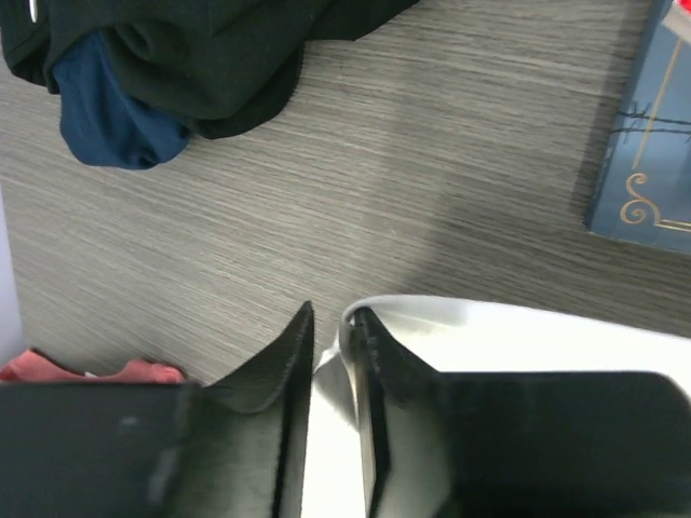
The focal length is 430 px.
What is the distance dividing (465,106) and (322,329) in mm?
135

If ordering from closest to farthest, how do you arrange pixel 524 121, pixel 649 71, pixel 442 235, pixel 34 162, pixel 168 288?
pixel 649 71 < pixel 524 121 < pixel 442 235 < pixel 168 288 < pixel 34 162

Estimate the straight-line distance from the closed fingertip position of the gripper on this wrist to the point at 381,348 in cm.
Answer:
5.0

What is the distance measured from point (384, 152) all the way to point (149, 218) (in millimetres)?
164

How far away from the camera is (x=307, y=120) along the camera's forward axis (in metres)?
0.203

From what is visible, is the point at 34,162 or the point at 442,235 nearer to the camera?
the point at 442,235

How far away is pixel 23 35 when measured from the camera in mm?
223

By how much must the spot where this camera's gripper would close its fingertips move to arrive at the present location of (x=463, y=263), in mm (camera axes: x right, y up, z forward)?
(56, 17, 42)

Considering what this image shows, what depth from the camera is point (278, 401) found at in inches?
2.59

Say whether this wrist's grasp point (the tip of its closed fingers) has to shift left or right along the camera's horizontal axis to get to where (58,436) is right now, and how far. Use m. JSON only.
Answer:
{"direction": "left", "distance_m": 0.018}

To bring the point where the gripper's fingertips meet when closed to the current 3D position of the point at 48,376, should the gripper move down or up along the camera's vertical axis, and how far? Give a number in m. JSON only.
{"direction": "down", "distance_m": 0.083}

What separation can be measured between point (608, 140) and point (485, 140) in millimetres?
44

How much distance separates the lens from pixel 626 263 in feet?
0.536

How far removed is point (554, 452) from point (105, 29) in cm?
20.4

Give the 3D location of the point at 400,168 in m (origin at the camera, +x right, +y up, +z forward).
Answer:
(0.024, 0.042, 0.191)

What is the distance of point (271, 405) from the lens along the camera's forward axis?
6.0 cm

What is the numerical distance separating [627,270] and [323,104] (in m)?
0.147

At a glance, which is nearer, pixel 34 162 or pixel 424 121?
pixel 424 121

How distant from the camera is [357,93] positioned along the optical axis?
0.188 m

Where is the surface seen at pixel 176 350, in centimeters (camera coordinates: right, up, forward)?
(-11.9, -6.2, 29.6)

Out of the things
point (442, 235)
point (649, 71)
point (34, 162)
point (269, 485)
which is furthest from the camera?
point (34, 162)

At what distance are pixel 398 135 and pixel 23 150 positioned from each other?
0.931ft

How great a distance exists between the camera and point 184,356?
0.294 m

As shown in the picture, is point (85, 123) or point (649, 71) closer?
point (649, 71)

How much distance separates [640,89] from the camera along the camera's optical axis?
0.435 feet

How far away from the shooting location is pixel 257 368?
0.292 ft

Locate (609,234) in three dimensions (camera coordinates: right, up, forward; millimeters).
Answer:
(93, 9, 148)
